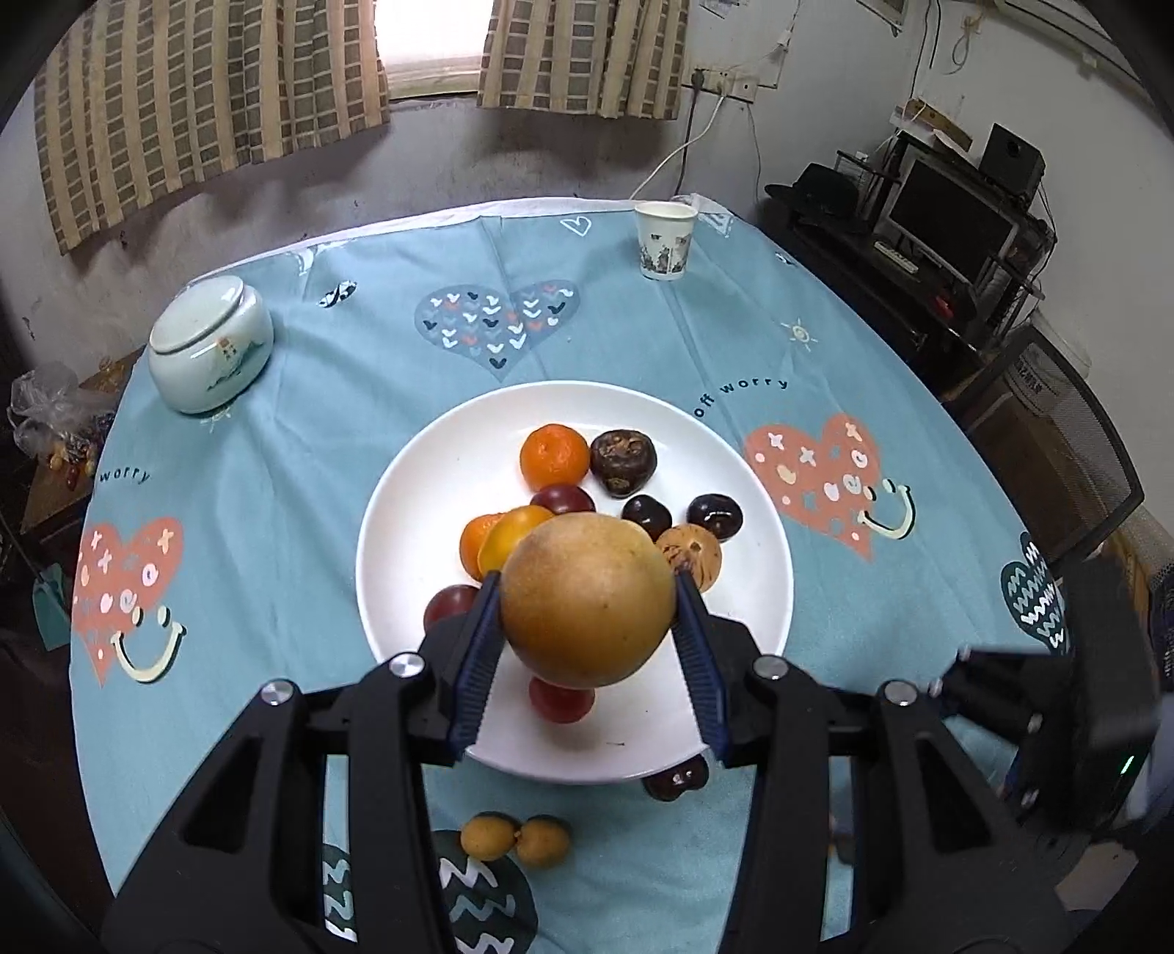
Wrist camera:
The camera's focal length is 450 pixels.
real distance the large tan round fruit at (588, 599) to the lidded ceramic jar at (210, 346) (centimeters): 37.6
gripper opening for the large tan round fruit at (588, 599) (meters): 0.042
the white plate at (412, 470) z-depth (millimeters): 265
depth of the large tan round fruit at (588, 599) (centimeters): 9.6
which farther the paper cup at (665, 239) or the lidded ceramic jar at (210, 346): paper cup
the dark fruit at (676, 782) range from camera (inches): 7.2
